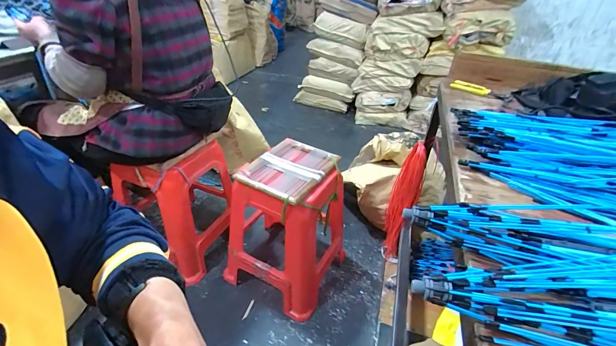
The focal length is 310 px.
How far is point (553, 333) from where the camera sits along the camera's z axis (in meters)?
0.293

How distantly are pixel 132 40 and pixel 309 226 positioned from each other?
0.680m

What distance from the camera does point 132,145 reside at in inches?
35.38

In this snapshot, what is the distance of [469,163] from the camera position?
56.4 centimetres

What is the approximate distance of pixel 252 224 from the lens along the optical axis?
4.708 ft

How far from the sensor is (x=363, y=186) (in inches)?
53.71

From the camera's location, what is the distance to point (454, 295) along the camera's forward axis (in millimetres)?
311

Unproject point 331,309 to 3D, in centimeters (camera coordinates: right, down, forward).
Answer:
(8.6, 50.6, 115.7)

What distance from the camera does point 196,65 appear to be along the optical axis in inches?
36.09

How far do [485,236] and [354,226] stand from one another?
1169mm

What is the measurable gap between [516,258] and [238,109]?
5.381ft

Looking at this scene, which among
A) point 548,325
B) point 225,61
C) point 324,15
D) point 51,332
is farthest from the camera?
point 225,61

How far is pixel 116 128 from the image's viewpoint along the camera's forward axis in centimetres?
85.9

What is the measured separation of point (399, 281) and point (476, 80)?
77.4 cm

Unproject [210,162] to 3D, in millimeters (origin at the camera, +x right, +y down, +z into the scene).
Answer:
(-381, -42, 1220)

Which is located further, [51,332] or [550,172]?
[550,172]

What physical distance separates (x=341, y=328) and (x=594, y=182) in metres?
0.877

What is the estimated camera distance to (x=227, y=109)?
104.0 centimetres

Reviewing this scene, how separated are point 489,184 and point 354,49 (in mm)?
2037

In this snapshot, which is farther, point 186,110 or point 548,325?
point 186,110

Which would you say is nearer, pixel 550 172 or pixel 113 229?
pixel 113 229

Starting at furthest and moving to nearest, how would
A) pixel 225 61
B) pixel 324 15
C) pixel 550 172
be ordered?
pixel 225 61 > pixel 324 15 > pixel 550 172

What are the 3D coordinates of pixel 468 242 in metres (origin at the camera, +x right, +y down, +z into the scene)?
(0.203, 0.088, 0.394)
